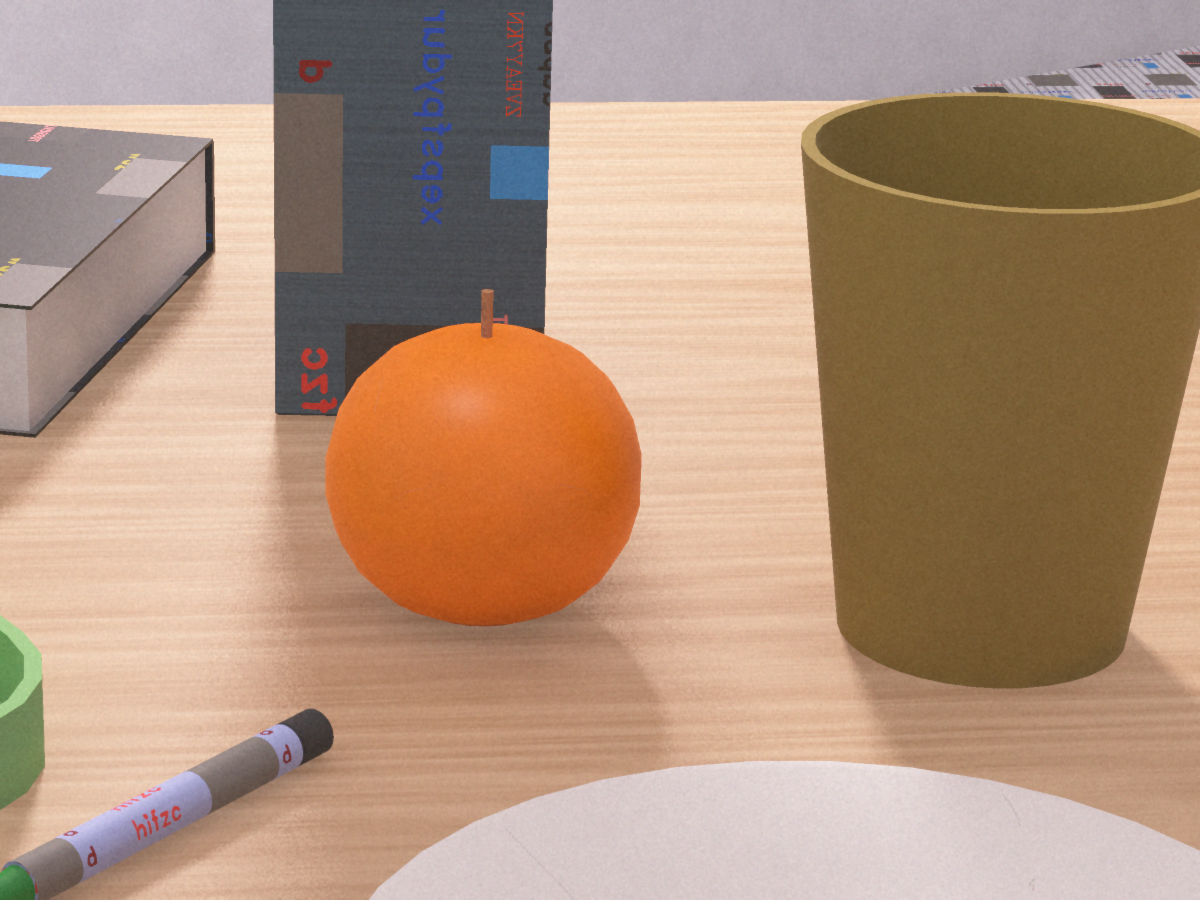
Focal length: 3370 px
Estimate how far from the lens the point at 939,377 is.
677 mm
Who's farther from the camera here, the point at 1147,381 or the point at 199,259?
the point at 199,259
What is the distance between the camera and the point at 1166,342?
682 mm
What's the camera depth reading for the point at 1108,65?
4580 mm
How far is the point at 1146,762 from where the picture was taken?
677 mm
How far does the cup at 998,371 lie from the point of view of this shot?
672 mm
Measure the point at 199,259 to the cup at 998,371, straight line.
347 mm
